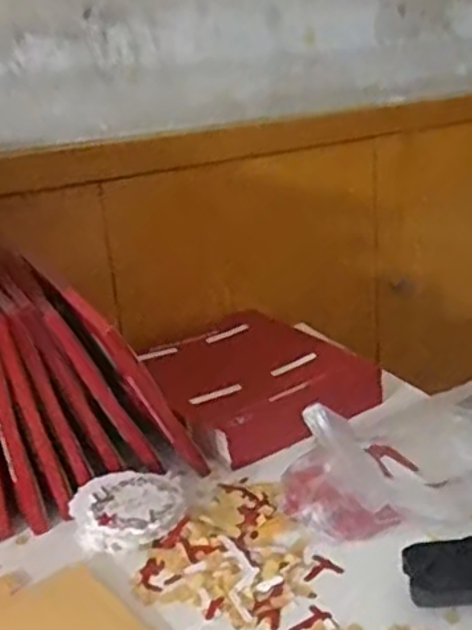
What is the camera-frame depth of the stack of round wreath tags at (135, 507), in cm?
61.9
